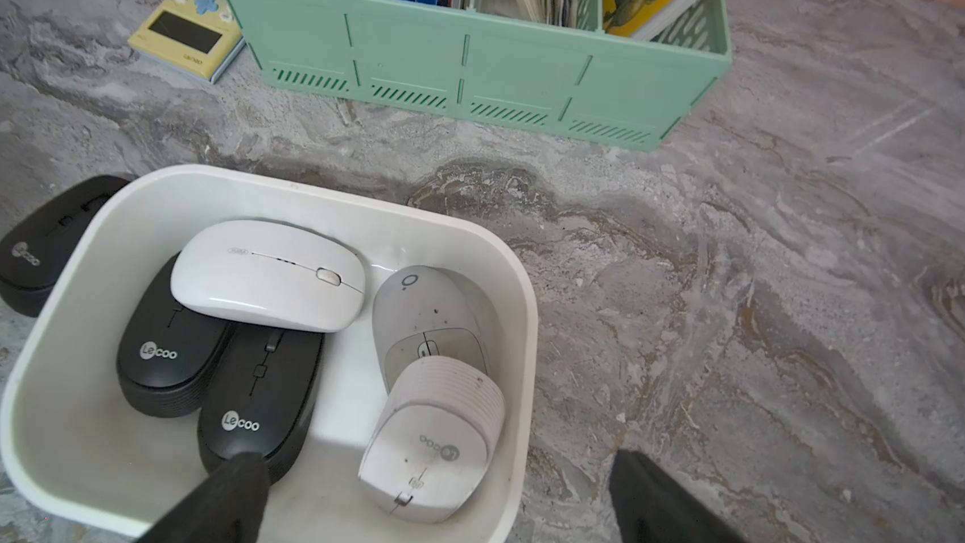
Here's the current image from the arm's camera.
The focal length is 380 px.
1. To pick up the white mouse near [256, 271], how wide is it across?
0.060 m.
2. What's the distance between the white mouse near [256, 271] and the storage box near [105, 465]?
0.114 m.
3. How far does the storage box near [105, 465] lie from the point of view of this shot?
0.193 m.
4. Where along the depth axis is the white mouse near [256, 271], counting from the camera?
0.225 m.
